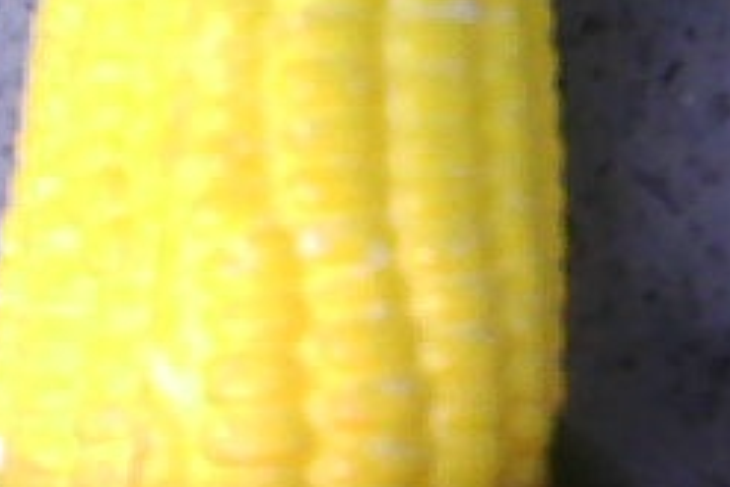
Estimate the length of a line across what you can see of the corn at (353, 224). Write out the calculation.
Physical size ≈ 4.1 cm
Edge pixels: (1, 224), (557, 224)
Size in the image = 557 - 1 = 556 px
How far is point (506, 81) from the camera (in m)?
0.105
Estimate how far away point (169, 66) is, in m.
0.102
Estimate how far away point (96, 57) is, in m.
0.104
